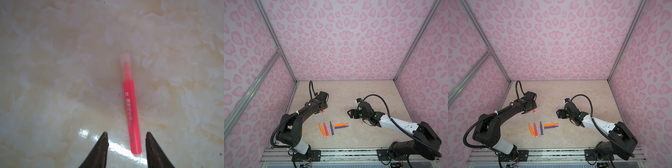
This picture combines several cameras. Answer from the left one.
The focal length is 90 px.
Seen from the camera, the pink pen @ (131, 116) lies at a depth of 128 mm.
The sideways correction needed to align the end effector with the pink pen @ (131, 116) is 9 mm right.
